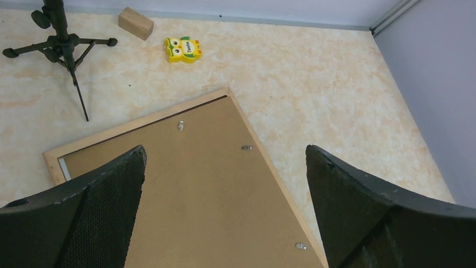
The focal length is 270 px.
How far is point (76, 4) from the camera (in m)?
0.522
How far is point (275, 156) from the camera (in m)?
0.546
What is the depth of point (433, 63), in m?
0.747
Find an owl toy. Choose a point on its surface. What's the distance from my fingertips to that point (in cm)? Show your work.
Where the fingertips would meet: at (226, 152), depth ≈ 14.9 cm
Owl toy: at (183, 51), depth ≈ 54.6 cm
Ahead = object depth - fingertip depth = 54.6 - 14.9 = 39.7 cm
Right of the fingertips ≈ -8.5 cm
Down from the fingertips ≈ -15.1 cm
Distance = sqrt(ahead^2 + right^2 + down^2) = sqrt(39.7^2 + (-8.5)^2 + (-15.1)^2) = 43.3 cm
